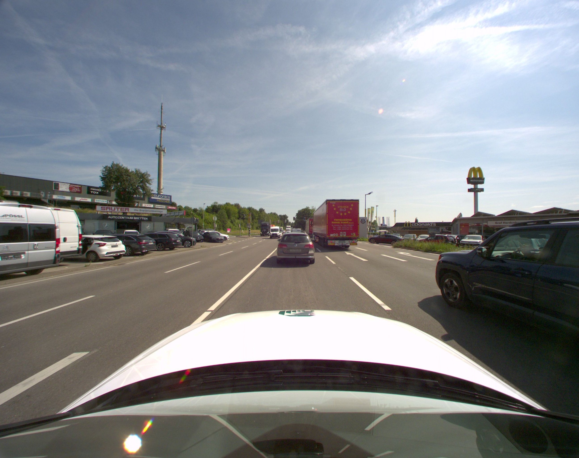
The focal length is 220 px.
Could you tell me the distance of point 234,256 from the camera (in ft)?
44.8

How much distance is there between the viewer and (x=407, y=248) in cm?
1743

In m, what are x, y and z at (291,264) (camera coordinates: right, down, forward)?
(-0.11, 1.62, 9.64)

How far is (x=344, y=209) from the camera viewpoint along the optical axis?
16825 millimetres

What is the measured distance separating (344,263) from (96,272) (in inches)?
405

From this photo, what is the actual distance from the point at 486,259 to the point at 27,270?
43.5 ft

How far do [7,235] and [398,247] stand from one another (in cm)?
2225

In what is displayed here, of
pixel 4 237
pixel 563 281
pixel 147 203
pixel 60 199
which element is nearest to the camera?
pixel 563 281

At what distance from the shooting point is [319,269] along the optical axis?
8.49m

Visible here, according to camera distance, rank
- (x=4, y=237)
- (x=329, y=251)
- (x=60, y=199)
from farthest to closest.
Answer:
(x=60, y=199) > (x=329, y=251) > (x=4, y=237)

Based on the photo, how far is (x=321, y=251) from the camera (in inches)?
635

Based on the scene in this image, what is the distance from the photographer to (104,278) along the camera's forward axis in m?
7.57

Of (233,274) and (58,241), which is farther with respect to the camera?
(58,241)

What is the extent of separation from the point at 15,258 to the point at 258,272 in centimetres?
833

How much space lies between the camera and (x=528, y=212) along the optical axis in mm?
23469

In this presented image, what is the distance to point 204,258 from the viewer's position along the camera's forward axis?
42.4ft

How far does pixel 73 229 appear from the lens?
35.8ft

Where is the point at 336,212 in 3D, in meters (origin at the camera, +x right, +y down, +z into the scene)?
(3.37, -1.18, 16.82)

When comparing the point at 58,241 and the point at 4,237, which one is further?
the point at 58,241

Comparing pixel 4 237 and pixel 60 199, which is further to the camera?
pixel 60 199

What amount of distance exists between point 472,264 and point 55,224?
44.6 ft

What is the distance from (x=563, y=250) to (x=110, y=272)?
12335 mm

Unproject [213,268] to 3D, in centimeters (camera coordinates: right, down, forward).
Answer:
(-333, 169, 901)
